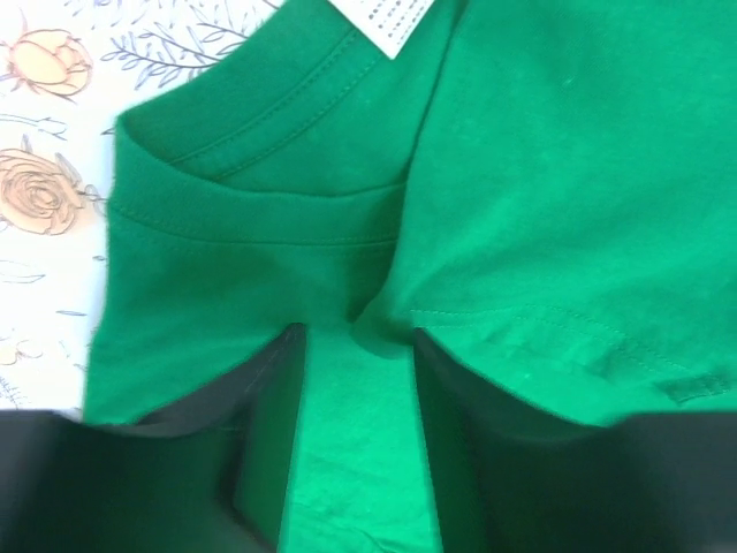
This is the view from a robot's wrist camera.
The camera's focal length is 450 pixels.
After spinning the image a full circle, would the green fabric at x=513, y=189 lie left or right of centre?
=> right
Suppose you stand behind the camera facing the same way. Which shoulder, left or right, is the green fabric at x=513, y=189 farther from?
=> left
